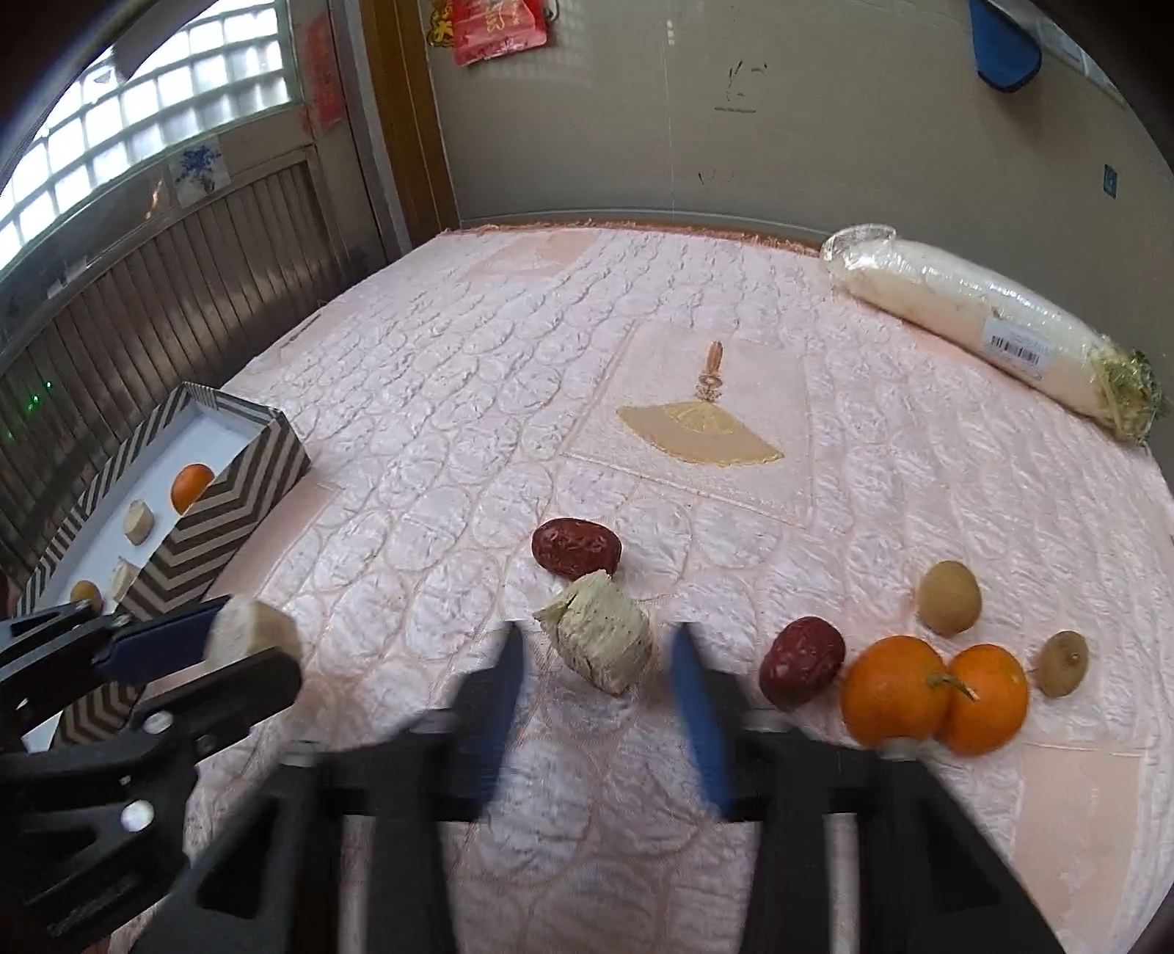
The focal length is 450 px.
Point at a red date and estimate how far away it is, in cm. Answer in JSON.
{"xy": [575, 547], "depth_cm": 14.2}
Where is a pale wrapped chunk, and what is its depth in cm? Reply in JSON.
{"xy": [602, 642], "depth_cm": 11.0}
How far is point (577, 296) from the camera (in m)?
0.298
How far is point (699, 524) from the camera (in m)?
0.161
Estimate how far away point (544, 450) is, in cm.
19.2
